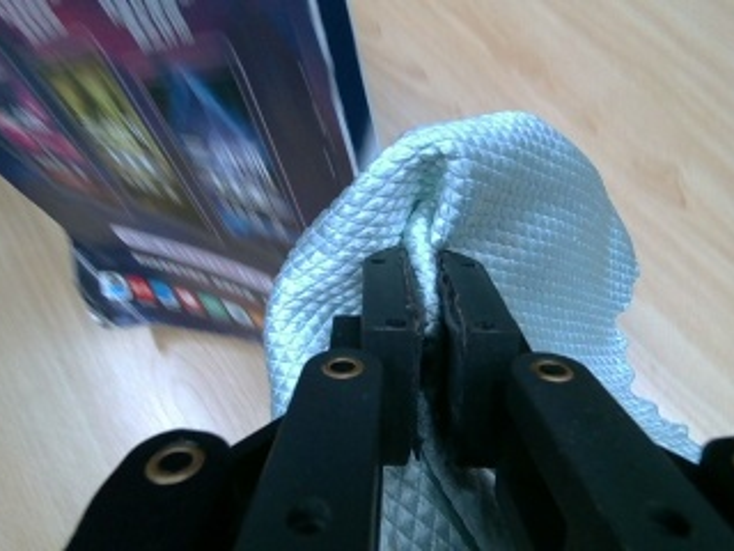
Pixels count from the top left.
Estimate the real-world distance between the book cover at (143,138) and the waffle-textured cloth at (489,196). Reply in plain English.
The straight-line distance between the book cover at (143,138) and the waffle-textured cloth at (489,196) is 11.5 cm.
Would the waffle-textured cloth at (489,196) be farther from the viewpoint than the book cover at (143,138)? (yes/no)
No.
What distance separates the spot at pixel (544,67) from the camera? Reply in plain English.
Seen from the camera, the spot at pixel (544,67) lies at a depth of 32.3 cm.
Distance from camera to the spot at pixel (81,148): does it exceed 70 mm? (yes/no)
Yes.
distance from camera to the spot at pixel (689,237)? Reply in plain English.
The distance between the lens and the spot at pixel (689,237) is 27.5 cm.
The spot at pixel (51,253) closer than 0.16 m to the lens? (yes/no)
No.
